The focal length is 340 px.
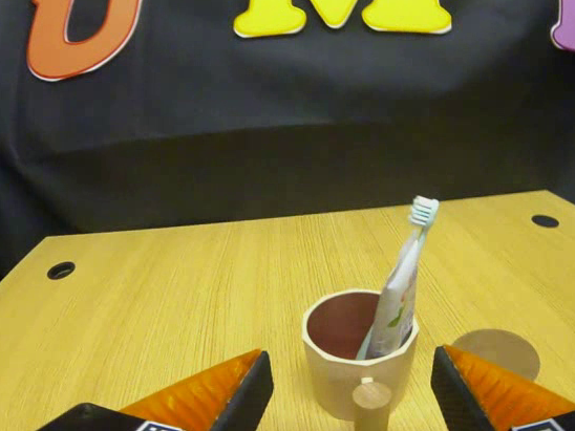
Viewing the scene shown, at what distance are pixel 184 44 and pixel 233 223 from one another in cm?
33.7

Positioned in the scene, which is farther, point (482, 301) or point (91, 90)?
point (91, 90)

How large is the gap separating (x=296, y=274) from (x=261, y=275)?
43mm

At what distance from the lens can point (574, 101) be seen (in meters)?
0.43

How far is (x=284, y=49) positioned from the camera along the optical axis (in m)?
0.43

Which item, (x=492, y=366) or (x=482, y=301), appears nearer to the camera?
(x=492, y=366)

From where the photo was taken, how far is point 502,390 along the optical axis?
0.276ft

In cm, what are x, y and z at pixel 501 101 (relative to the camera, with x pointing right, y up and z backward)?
(34.4, 22.1, -44.3)

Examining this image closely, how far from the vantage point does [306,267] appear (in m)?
0.41

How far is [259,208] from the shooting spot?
0.56 m

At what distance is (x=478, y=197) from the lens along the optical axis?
0.55 m

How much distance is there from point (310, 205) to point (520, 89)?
43.3 cm

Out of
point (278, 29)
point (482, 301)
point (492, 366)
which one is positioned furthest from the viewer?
point (278, 29)

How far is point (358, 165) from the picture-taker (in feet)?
1.68

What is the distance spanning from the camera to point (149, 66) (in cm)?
44.0

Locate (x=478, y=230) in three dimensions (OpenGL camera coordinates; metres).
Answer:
(0.283, -0.025, -0.440)

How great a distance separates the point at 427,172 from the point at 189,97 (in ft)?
1.33

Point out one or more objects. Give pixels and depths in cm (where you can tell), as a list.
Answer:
- cup (359,351)
- toothpaste (396,308): 16.2 cm
- round coaster (496,350): 22.5 cm
- wooden desktop (163,303): 35.8 cm
- toothbrush (421,211): 17.4 cm
